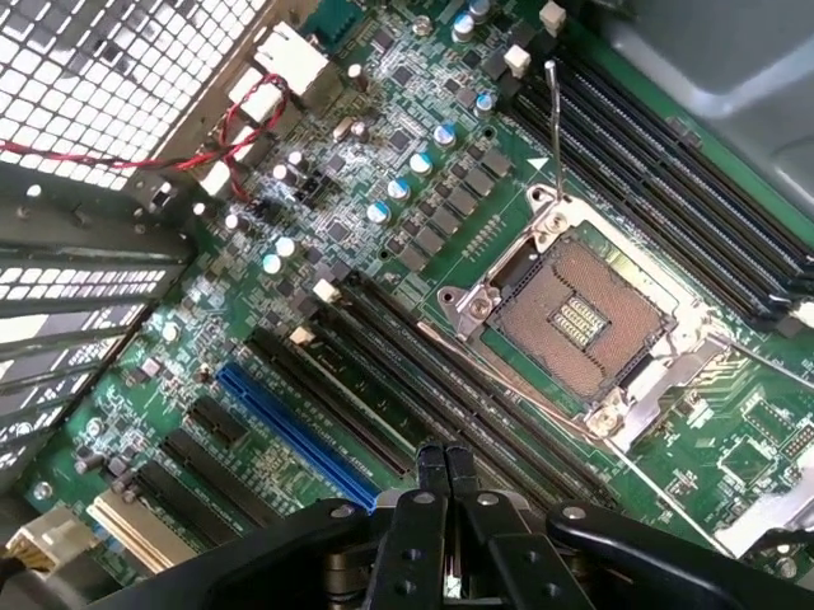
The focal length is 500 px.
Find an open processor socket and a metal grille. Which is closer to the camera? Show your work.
Open processor socket: pixel (579, 311), depth ≈ 20.7 cm
Metal grille: pixel (115, 76), depth ≈ 14.1 cm
Comparison: 14.1 < 20.7
Closer: metal grille
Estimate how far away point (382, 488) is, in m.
0.220
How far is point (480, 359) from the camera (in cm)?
21.1
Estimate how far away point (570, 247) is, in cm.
20.4
